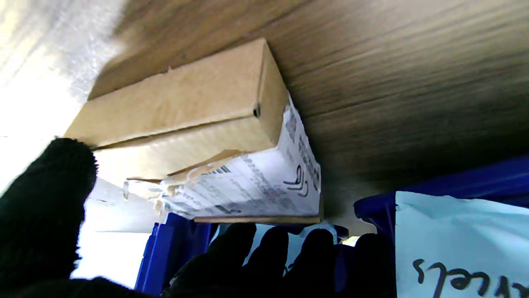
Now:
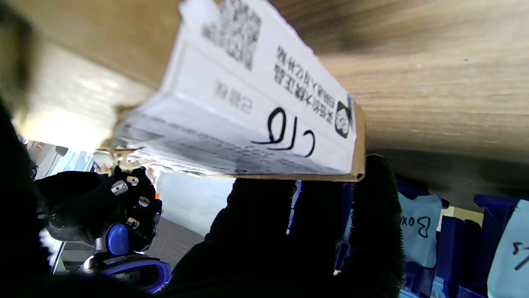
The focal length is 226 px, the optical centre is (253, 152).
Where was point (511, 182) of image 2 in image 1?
[377, 171]
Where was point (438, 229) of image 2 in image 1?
hidden
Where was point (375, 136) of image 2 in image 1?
hidden
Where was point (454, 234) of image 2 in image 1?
[345, 274]
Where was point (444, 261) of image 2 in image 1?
out of view
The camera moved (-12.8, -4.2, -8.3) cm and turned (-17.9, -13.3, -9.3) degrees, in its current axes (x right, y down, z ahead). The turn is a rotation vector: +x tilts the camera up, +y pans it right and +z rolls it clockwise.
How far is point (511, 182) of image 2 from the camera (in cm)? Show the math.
In image 1: (377, 171)
Lens distortion: too large to triangulate
Depth ≈ 20.5 cm
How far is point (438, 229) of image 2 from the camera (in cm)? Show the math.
In image 1: hidden, so can't triangulate
Depth ≈ 29.5 cm
